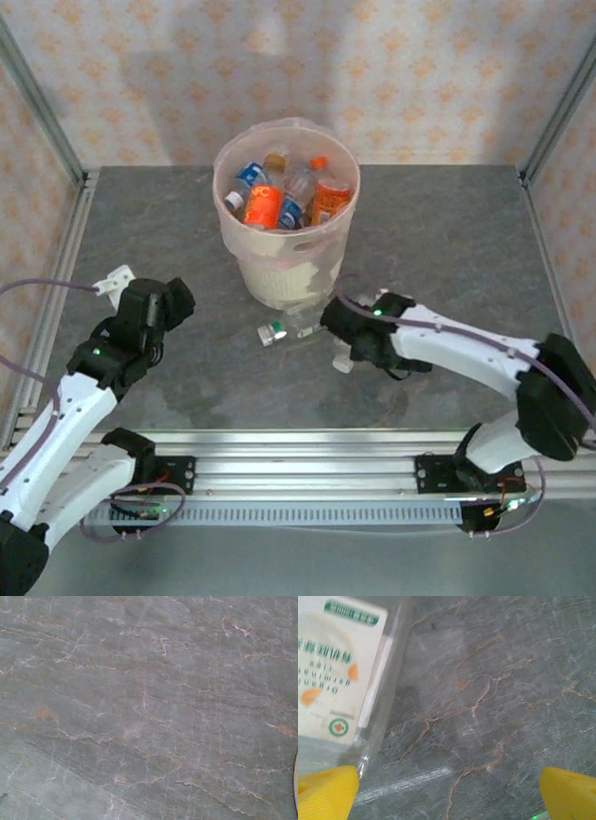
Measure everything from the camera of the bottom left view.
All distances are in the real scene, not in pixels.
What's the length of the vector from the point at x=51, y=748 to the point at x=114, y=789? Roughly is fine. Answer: From the point at x=51, y=748 to the point at x=114, y=789 it is 6 cm.
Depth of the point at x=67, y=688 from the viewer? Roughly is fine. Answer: The estimated depth of the point at x=67, y=688 from the camera is 29 cm.
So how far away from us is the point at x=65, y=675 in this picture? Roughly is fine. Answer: Seen from the camera, the point at x=65, y=675 lies at a depth of 30 cm.
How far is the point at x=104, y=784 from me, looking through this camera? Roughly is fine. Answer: The camera sees the point at x=104, y=784 at a depth of 26 cm.
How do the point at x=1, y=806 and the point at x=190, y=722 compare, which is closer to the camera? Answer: Looking at the point at x=1, y=806 and the point at x=190, y=722, the camera sits closer to the point at x=1, y=806.
